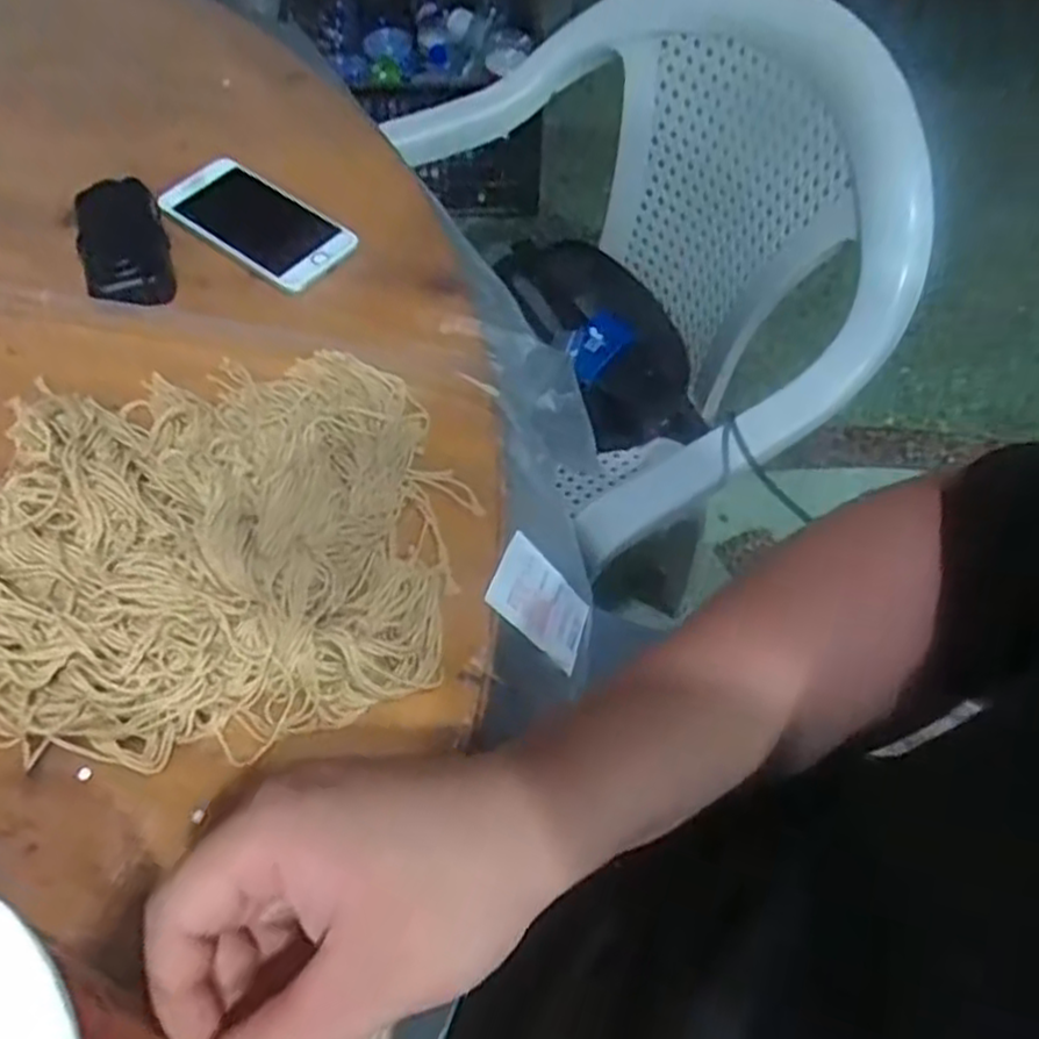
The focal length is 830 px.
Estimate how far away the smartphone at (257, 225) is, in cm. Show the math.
Edges: (182, 179), (332, 269)
Real size across the line of sight: about 11.5 cm
Size in pixels = sqrt((332 - 182)^2 + (269 - 179)^2) = 175 px
Distance from the camera = focal length * real size / size in pixels = 830 * 11.5 / 175 = 54.5 cm
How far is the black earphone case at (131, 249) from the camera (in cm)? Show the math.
Edges: (128, 176), (128, 304)
Real size across the line of sight: about 8.1 cm
Size in pixels = 304 - 176 = 128 px
Distance from the camera = focal length * real size / size in pixels = 830 * 8.1 / 128 = 52.5 cm
